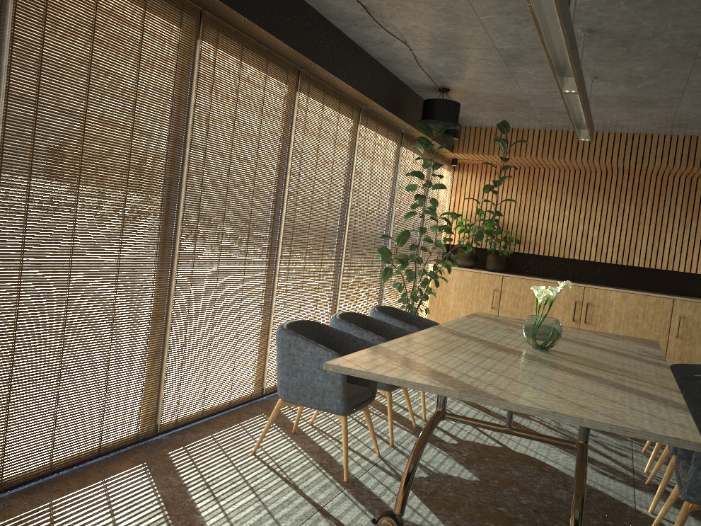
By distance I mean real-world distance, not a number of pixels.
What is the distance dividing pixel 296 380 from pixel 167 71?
224 cm

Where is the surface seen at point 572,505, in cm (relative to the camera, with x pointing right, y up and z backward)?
(113, -123, -320)

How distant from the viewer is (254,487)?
12.8 feet

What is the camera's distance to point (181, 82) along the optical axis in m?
4.28

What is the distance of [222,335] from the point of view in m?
5.13

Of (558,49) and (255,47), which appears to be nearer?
(558,49)

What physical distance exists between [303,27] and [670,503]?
4.37 meters

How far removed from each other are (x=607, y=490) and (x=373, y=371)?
7.89 feet

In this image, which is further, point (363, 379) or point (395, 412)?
point (395, 412)

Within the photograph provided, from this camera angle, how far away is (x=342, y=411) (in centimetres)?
420

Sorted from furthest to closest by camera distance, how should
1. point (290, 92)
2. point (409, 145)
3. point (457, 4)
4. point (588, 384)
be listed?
point (409, 145) > point (290, 92) > point (457, 4) > point (588, 384)

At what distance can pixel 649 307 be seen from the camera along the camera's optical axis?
9.23 meters

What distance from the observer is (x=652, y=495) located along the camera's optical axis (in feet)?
15.1

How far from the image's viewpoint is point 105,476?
380 cm

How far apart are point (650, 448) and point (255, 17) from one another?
5056 millimetres

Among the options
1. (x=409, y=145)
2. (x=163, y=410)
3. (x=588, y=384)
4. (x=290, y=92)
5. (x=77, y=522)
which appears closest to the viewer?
(x=77, y=522)

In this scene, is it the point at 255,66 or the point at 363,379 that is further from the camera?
the point at 255,66

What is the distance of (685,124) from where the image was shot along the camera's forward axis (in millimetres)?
7947

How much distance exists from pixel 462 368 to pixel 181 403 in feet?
7.38

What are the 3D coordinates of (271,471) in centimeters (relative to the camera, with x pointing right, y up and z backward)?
(-52, -139, -418)

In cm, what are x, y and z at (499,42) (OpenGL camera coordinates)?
(133, 198, -564)

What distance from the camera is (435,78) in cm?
714

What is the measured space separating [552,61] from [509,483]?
2.91 meters
